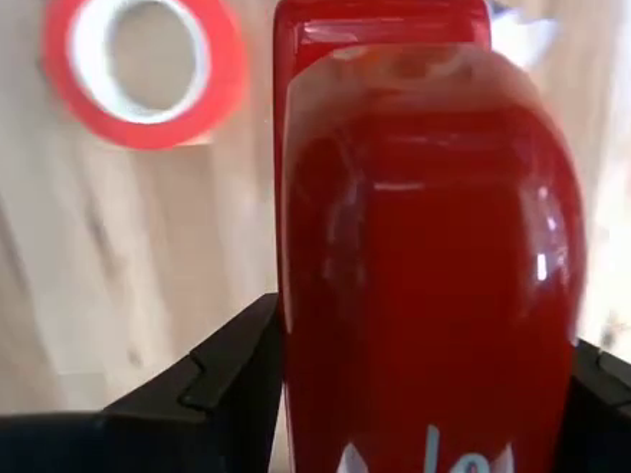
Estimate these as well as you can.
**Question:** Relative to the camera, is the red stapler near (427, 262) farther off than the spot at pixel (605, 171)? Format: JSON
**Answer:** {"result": false}

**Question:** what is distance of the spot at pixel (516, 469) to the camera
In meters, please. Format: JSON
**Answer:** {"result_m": 0.06}

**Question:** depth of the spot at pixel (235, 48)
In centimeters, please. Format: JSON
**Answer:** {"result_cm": 16}

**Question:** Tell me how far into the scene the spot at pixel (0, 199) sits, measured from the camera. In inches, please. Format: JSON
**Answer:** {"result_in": 8}

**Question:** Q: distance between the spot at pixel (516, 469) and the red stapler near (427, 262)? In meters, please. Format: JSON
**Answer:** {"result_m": 0.03}

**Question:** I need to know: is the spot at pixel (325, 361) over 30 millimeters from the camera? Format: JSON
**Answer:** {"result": true}

